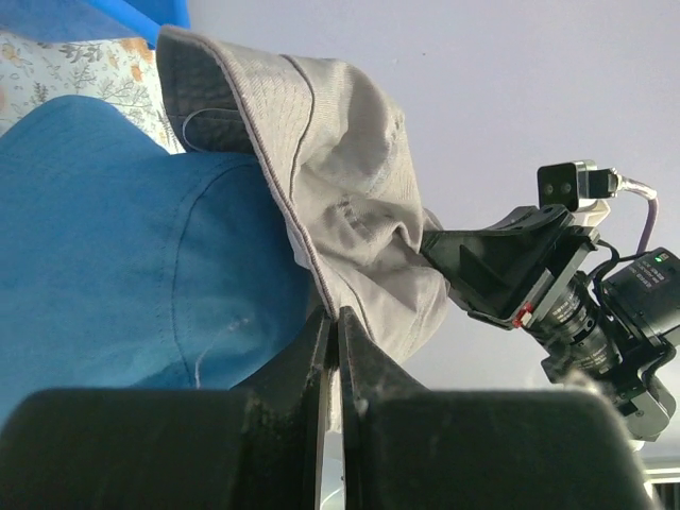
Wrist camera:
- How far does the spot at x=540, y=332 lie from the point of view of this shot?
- About 0.326 meters.
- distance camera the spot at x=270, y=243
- Approximately 0.182 meters.
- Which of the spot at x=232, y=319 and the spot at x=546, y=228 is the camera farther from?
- The spot at x=546, y=228 is the farther one.
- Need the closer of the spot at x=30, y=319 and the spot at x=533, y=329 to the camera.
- Looks like the spot at x=30, y=319.
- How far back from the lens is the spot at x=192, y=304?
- Somewhere near 0.168 meters.
